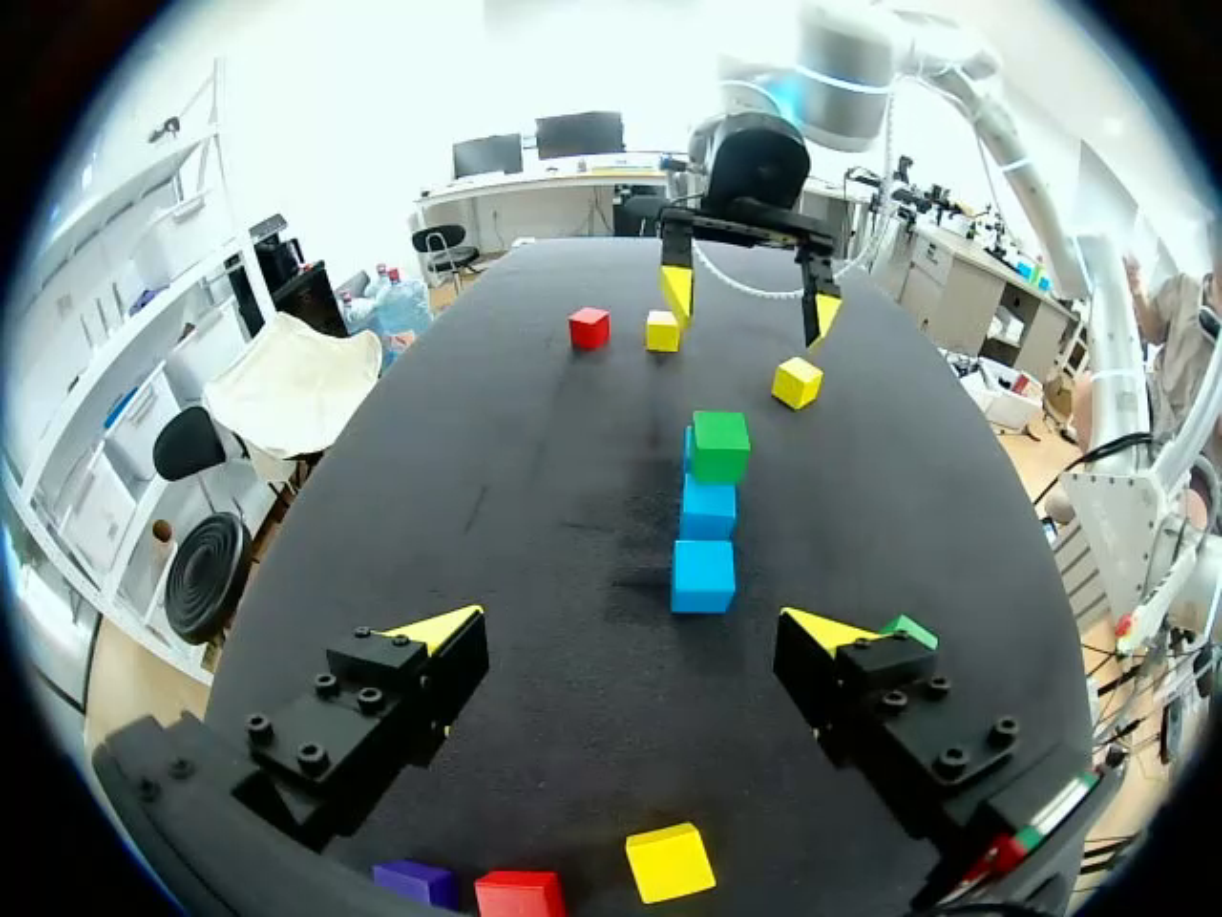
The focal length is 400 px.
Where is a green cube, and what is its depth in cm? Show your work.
Pixel: (718, 434)
Edge pixels: (721, 413), (721, 482)
Span in pixels = 482 - 413 = 69 px
True span ~ 4.0 cm
Distance from the camera = focal length * true span / span in pixels = 400 * 4.0 / 69 = 23.2 cm
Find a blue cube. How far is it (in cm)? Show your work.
Pixel: (701, 574)
Edge pixels: (703, 541), (703, 612)
Span in pixels = 612 - 541 = 71 px
True span ~ 3.8 cm
Distance from the camera = focal length * true span / span in pixels = 400 * 3.8 / 71 = 21.4 cm
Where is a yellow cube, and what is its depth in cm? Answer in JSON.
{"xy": [799, 381], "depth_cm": 30.9}
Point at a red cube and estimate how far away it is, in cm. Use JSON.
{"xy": [587, 323], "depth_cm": 37.5}
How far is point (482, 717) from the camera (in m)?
0.170
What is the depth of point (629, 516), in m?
0.258
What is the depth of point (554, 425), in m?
0.318
